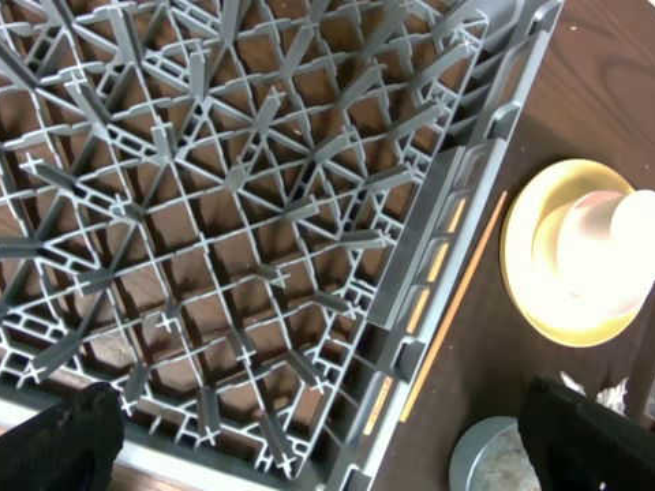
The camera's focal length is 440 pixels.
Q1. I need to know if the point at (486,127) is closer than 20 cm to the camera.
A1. Nope

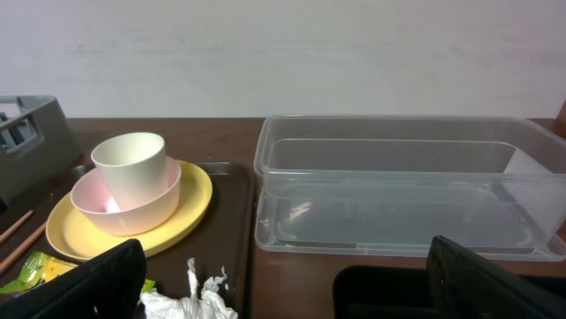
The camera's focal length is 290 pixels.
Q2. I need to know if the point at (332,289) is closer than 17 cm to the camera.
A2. Nope

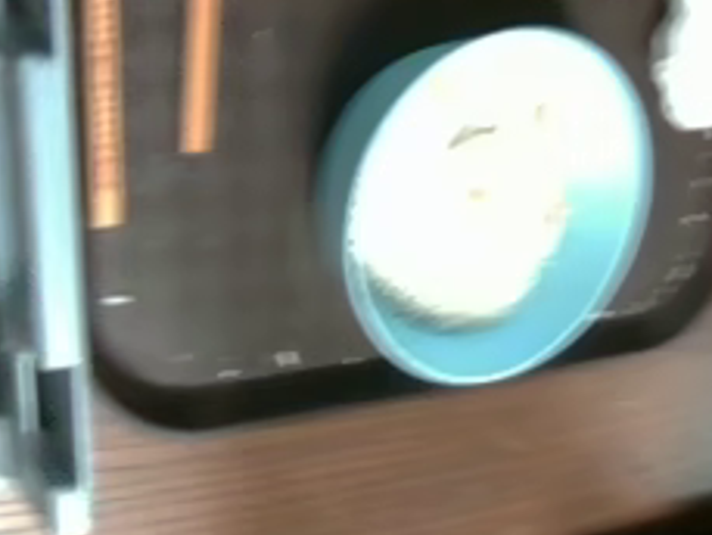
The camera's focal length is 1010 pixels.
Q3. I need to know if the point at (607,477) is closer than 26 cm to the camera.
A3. Nope

